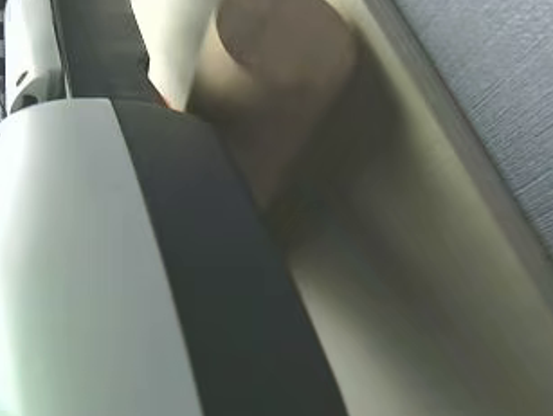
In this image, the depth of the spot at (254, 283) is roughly 0.065 metres.
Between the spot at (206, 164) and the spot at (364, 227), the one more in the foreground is the spot at (206, 164).
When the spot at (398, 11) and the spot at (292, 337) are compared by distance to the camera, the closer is the spot at (292, 337).
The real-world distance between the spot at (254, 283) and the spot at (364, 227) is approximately 0.061 metres.
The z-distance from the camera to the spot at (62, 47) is 0.095 metres.
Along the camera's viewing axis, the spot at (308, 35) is 0.100 metres out.
